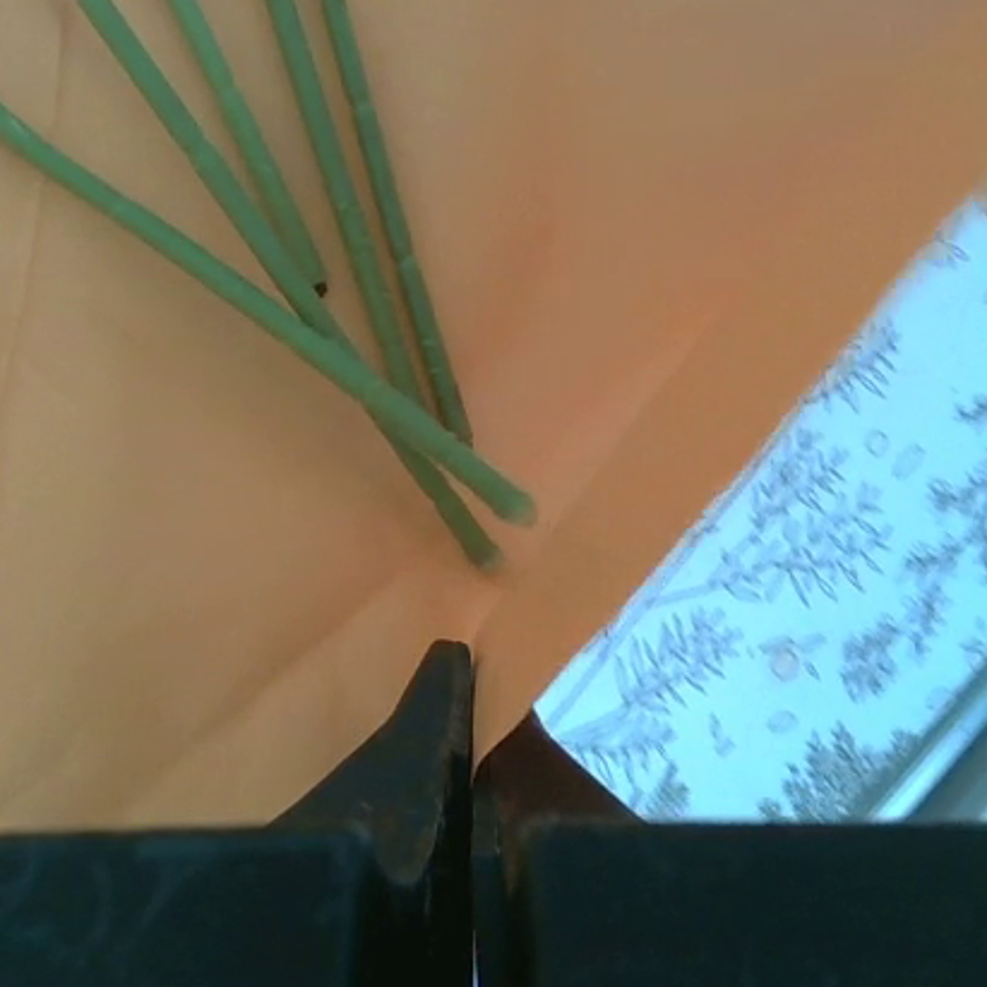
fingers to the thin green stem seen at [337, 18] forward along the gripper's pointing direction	12.0 cm
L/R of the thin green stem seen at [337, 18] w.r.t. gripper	left
